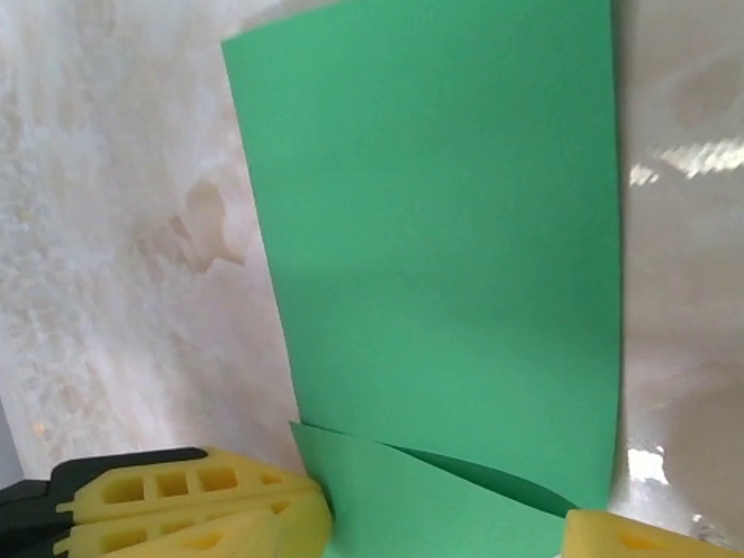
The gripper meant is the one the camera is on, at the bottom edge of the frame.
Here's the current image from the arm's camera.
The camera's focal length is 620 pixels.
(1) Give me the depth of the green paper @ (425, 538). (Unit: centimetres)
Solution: 14.6 cm from the camera.
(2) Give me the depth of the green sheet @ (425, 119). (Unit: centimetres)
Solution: 11.4 cm from the camera.
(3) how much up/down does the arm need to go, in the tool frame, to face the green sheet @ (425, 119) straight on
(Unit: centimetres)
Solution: Target offset 5.4 cm up.
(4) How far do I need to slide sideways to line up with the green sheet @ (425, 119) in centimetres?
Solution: That's 0.1 cm to the right.
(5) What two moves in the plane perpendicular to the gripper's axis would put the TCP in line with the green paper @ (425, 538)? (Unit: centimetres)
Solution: You'd move 0.1 cm to the right and 4.1 cm down.
